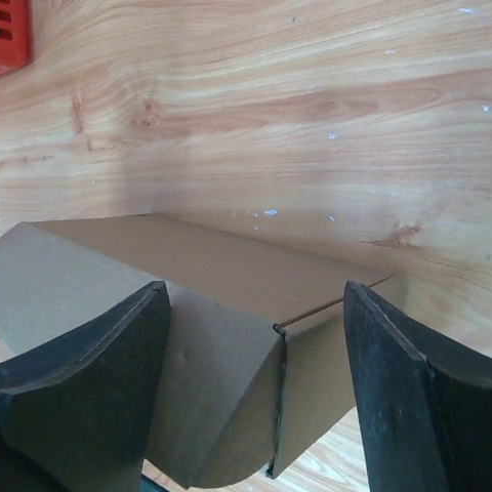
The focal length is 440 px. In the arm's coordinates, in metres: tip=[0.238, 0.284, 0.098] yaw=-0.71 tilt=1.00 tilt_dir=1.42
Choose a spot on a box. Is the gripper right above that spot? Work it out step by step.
Box: pixel (255, 394)
Where the gripper would land: (238, 296)
Gap right in the image ≈ 0.019 m
Gap up in the image ≈ -0.025 m
Image right, in the arm's axes = (cos(yaw), sin(yaw)) = (cos(-0.71), sin(-0.71)) = (0.758, -0.652)
Image up, in the arm's axes = (-sin(yaw), cos(yaw)) = (0.652, 0.758)
Move = gap right * image right + gap up * image up = 0.019 * (0.758, -0.652) + (-0.025) * (0.652, 0.758) = (-0.002, -0.031) m
Goal = tip + move = (0.238, 0.284) + (-0.002, -0.031) = (0.236, 0.253) m
Length of the move = sqrt((-0.002)^2 + (-0.031)^2) = 0.031 m
Lined up (within 0.02 m)? 0.031 >= 0.02, so no
